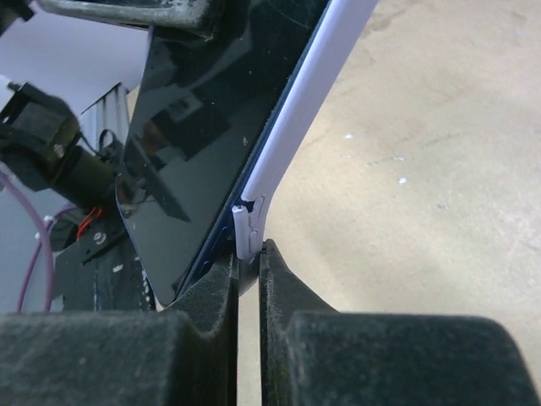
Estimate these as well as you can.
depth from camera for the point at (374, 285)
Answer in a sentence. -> The depth of the point at (374, 285) is 239 millimeters.
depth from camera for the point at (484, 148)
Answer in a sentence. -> The depth of the point at (484, 148) is 255 millimeters.
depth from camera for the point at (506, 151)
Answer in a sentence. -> The depth of the point at (506, 151) is 246 millimeters.
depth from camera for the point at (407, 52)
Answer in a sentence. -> The depth of the point at (407, 52) is 345 millimeters.
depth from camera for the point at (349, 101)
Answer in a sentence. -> The depth of the point at (349, 101) is 346 millimeters.
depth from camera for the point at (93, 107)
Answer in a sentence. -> The depth of the point at (93, 107) is 670 millimeters.
